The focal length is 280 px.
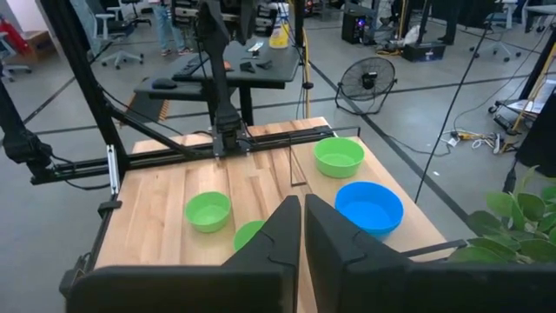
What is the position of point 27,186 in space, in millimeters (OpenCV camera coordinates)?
(-1945, 223, 2184)

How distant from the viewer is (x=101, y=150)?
97.68 inches

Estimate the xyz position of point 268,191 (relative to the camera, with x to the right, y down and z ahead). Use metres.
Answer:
(-0.023, 0.100, 0.837)

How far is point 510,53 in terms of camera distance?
4060 mm

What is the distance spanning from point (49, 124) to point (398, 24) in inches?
195.43

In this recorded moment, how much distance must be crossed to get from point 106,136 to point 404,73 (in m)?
3.824

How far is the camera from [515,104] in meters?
2.681

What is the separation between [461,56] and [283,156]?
4575 millimetres

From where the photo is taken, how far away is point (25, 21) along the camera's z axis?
13.780 ft

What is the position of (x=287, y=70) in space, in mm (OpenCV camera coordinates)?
(51, -388, 1255)

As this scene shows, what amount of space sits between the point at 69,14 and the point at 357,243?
86.6 cm

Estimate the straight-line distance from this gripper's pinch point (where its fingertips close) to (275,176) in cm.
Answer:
78.8

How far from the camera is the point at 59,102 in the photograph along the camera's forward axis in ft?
10.939

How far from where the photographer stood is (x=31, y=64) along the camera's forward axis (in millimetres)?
4406

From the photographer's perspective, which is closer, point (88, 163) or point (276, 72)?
point (88, 163)

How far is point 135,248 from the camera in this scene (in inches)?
26.87

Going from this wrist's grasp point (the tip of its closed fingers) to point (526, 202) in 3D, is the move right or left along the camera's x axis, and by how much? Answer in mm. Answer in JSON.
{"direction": "right", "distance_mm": 230}

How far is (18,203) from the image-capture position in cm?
202.7

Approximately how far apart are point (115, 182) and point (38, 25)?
5.225 meters

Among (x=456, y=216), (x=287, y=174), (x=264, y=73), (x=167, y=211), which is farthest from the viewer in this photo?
(x=456, y=216)

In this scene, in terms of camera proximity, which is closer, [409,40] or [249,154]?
[249,154]

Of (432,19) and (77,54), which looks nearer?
(77,54)

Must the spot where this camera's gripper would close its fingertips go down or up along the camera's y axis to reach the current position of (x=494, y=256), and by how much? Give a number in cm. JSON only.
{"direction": "down", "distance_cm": 7.4}

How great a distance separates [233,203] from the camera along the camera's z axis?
0.803 metres

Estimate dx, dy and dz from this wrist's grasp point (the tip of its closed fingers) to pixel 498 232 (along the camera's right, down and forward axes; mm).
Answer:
(214, 57, 172)

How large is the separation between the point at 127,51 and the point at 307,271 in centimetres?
520.5

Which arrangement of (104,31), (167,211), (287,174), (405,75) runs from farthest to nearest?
1. (104,31)
2. (405,75)
3. (287,174)
4. (167,211)
